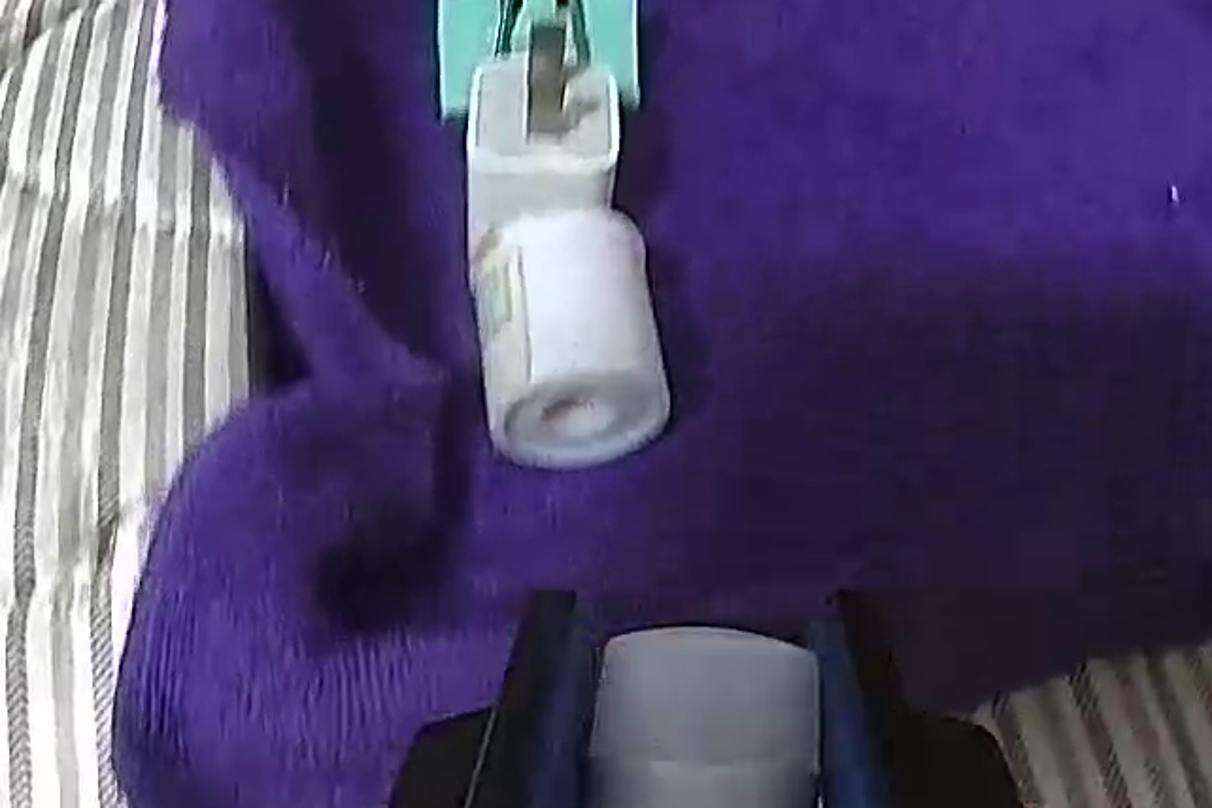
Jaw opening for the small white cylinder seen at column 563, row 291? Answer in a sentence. A gripper closing on the small white cylinder seen at column 563, row 291 needs an opening of about 27mm.
